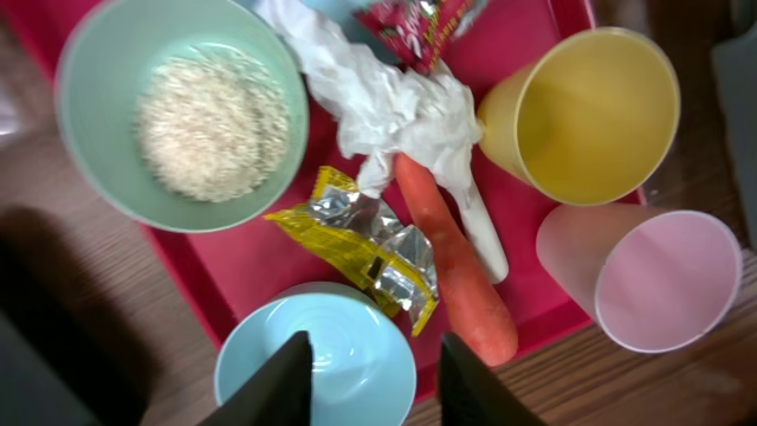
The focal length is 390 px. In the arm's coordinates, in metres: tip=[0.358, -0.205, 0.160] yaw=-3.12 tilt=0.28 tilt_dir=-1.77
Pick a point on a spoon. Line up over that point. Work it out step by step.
Spoon: at (479, 225)
Where the gripper would land: (363, 225)
Offset right in the image ≈ 0.075 m
Offset up in the image ≈ -0.003 m
Image right, in the arm's axes = (cos(yaw), sin(yaw)) = (cos(-3.12), sin(-3.12)) = (-1.000, -0.022)
Image up, in the arm's axes = (-sin(yaw), cos(yaw)) = (0.022, -1.000)
Move = offset right * image right + offset up * image up = 0.075 * (-1.000, -0.022) + (-0.003) * (0.022, -1.000) = (-0.075, 0.001) m
Goal = tip + move = (0.358, -0.205) + (-0.075, 0.001) = (0.283, -0.204) m
Length of the move = sqrt((-0.075)^2 + 0.001^2) = 0.075 m
Already lined up (within 0.02 m)? 0.075 >= 0.02, so no
